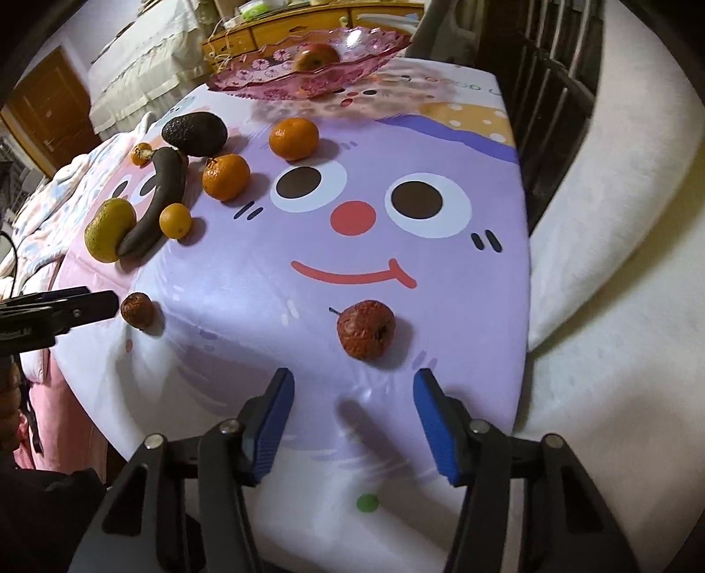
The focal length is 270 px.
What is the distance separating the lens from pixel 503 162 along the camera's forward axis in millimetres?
197

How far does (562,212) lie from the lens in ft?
0.35

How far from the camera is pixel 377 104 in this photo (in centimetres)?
25.0

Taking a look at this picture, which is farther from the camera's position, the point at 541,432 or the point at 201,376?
the point at 201,376

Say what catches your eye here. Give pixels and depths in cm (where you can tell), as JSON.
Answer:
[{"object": "dark metal railing", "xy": [547, 88]}, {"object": "pink glass bowl", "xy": [265, 77]}, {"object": "white cushion", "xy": [617, 221]}, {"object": "cartoon-face cloth", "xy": [397, 273], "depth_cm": 16.8}]

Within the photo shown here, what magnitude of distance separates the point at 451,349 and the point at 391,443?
0.208ft

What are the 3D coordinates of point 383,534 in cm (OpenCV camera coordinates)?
(1.7, 13.3, 11.2)

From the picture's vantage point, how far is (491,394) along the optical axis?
0.14m

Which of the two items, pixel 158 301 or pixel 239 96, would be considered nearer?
pixel 158 301

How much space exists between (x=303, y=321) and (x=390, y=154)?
6.44 inches

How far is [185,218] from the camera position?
194 mm

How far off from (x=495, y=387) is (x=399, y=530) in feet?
0.33

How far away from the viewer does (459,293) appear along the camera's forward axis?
0.16 metres

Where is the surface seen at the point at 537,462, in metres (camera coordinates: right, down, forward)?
(0.056, 0.049, 0.058)

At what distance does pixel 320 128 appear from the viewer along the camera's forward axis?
24.0cm

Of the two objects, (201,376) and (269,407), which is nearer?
(269,407)

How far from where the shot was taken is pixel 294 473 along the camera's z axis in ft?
0.43

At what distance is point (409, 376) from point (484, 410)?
0.05m
